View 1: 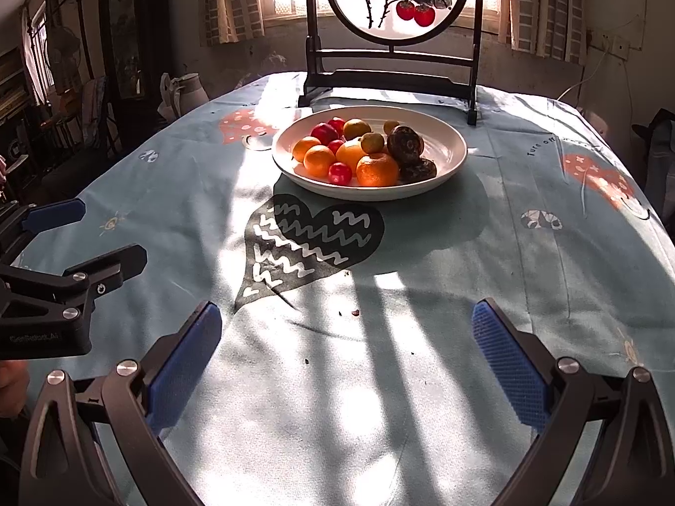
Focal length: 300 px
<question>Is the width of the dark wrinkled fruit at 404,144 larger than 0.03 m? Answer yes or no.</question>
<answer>Yes</answer>
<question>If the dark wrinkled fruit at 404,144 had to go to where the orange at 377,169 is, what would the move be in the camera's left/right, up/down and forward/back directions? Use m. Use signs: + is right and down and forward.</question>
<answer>(-0.032, 0.030, -0.012)</answer>
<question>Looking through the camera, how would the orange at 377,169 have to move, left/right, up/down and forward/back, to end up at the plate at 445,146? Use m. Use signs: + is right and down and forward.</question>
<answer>(0.107, -0.049, 0.092)</answer>
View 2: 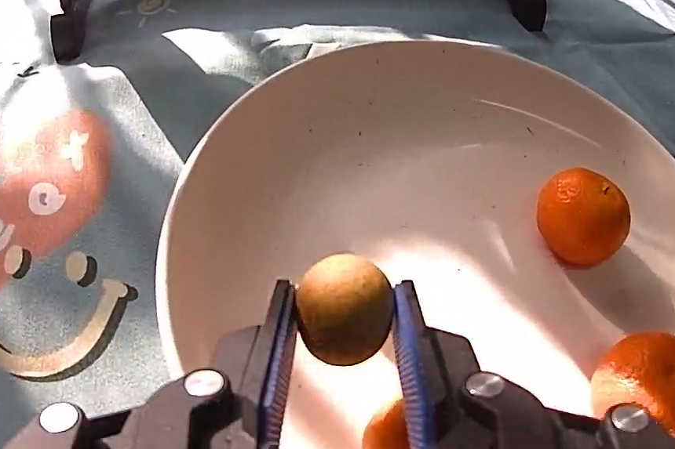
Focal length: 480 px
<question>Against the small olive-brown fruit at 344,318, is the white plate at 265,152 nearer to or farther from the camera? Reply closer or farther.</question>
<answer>farther</answer>
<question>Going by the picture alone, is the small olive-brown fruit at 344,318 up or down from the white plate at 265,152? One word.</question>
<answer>down</answer>
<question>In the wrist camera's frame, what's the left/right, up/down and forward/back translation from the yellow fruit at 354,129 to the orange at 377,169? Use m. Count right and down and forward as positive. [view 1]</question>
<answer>(0.022, 0.072, -0.097)</answer>
